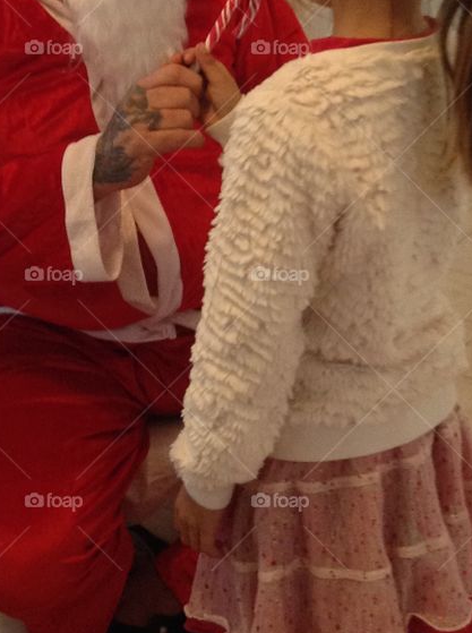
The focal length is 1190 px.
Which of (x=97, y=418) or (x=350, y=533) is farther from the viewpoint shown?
(x=97, y=418)

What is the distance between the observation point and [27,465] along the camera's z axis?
1.54 metres

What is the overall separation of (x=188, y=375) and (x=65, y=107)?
0.40 meters

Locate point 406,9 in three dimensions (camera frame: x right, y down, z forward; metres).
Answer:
(0.17, -0.30, 1.12)

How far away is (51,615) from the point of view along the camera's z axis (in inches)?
58.8

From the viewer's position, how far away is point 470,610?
126cm

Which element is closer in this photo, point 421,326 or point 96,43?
point 421,326

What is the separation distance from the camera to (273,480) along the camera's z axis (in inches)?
47.6

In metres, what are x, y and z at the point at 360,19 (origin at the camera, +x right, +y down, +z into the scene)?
(0.12, -0.29, 1.12)

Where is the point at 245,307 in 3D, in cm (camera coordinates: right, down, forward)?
(1, -1, 109)

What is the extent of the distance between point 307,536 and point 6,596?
456 millimetres

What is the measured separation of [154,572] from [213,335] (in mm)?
716

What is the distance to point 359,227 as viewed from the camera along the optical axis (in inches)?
43.2

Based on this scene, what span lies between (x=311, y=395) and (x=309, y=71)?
32cm

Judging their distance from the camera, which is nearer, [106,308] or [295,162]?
[295,162]

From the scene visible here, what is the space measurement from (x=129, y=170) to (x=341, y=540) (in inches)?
20.1

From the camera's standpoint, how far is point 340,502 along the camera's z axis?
121 centimetres

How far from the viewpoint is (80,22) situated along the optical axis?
61.0 inches

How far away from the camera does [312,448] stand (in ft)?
3.92

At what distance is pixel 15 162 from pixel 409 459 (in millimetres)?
638

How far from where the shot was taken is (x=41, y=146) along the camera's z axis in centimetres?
157
